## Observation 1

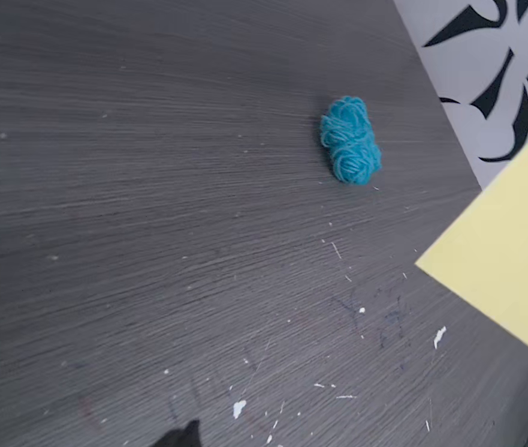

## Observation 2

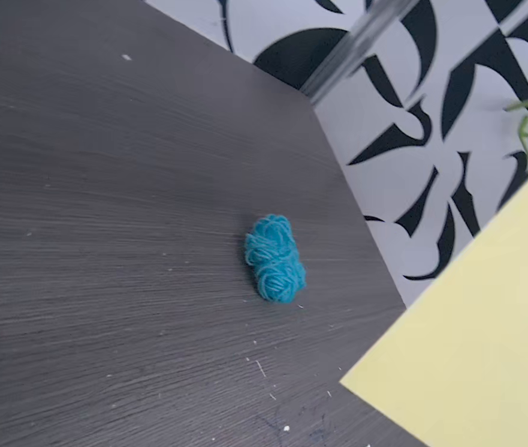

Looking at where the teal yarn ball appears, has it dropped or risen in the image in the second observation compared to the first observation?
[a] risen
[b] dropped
b
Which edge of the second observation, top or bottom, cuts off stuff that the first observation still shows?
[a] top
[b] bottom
b
